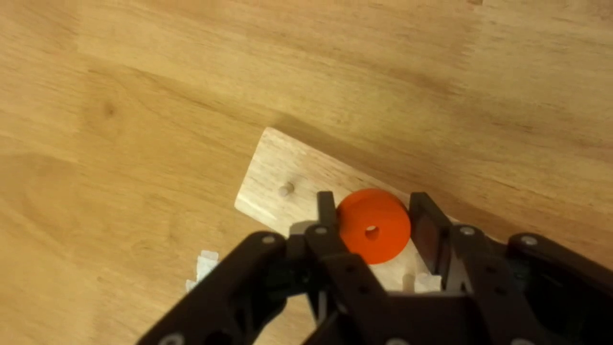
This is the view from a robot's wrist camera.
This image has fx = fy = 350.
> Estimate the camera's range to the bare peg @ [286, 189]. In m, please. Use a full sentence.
The bare peg @ [286, 189] lies at roughly 0.205 metres from the camera.
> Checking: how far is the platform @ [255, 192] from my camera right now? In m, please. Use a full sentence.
The z-distance from the camera to the platform @ [255, 192] is 0.212 metres.
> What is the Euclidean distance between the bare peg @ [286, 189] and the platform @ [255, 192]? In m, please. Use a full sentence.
A straight line from the bare peg @ [286, 189] to the platform @ [255, 192] would be 0.020 metres long.
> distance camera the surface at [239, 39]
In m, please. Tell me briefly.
The depth of the surface at [239, 39] is 0.209 metres.
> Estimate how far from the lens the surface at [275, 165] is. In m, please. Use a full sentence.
The distance between the lens and the surface at [275, 165] is 0.207 metres.
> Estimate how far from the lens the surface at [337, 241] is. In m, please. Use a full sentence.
The distance between the camera and the surface at [337, 241] comes out to 0.119 metres.
